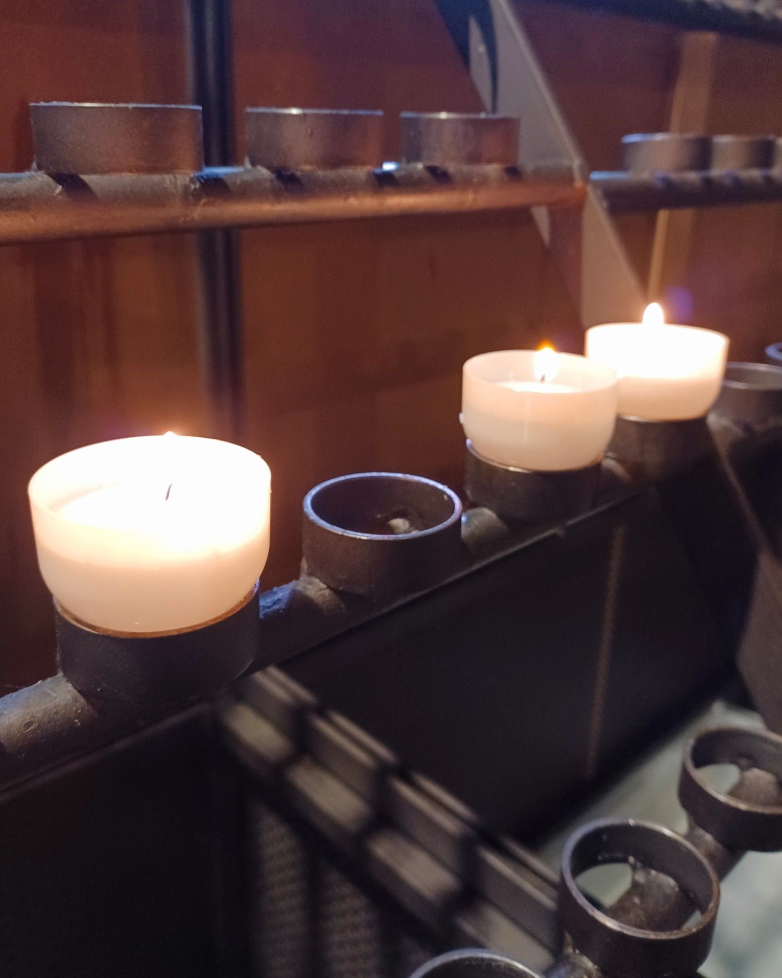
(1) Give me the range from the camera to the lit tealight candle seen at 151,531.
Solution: 12.1 in
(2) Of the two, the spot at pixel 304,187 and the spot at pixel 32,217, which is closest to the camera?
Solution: The spot at pixel 32,217
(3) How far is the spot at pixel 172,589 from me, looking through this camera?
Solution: 12.3 in
